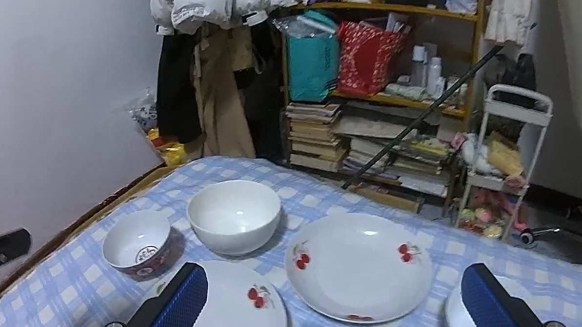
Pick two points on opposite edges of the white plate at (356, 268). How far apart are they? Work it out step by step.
True size: about 19.1 cm
Edge pixels: (285, 256), (431, 279)
Size in the image = sqrt((431 - 285)^2 + (279 - 256)^2) = 148 px
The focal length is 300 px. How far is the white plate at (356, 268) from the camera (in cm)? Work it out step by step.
Distance from the camera = focal length * true size / size in the image = 300 * 19.1 / 148 = 38.7 cm
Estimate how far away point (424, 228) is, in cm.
46.7
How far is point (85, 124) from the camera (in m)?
0.897
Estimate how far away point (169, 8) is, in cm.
73.3
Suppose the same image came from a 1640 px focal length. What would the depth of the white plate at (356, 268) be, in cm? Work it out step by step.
Distance from the camera = focal length * true size / size in the image = 1640 * 19.1 / 148 = 211.6 cm
